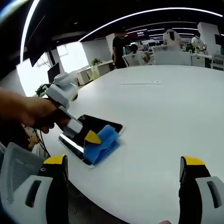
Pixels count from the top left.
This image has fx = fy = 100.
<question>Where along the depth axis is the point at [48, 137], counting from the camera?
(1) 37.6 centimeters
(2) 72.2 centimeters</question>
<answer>1</answer>
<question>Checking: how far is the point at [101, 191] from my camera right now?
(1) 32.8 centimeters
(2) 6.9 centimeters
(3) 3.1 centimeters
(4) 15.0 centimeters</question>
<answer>4</answer>
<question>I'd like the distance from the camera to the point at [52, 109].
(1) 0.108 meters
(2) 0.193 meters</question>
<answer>2</answer>
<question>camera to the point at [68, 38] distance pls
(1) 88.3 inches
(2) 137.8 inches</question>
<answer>2</answer>
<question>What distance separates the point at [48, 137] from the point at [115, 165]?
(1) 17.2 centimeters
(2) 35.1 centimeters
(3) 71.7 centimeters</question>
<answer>2</answer>
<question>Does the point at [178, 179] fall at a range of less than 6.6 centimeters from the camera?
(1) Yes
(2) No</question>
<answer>2</answer>
